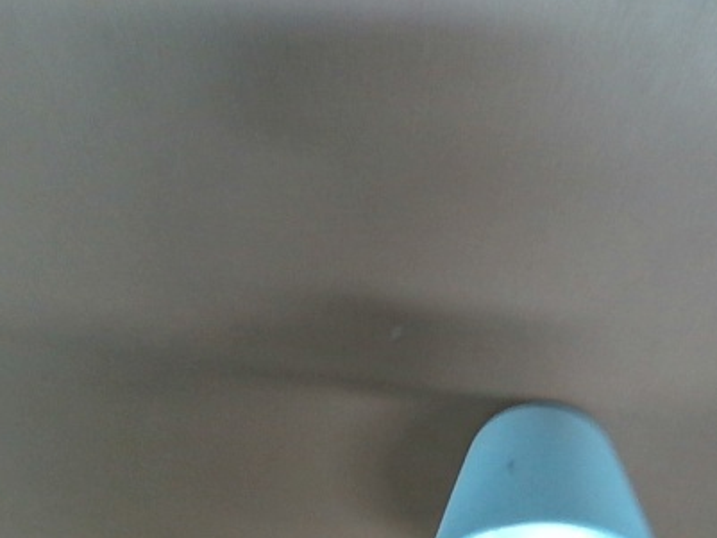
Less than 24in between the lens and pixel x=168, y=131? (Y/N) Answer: Y
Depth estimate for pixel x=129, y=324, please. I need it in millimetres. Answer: 285mm
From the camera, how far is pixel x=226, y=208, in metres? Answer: 0.259m
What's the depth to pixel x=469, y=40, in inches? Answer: 8.7in
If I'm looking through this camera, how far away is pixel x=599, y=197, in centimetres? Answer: 22.7cm
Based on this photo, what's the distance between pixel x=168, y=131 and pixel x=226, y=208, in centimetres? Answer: 3.2cm
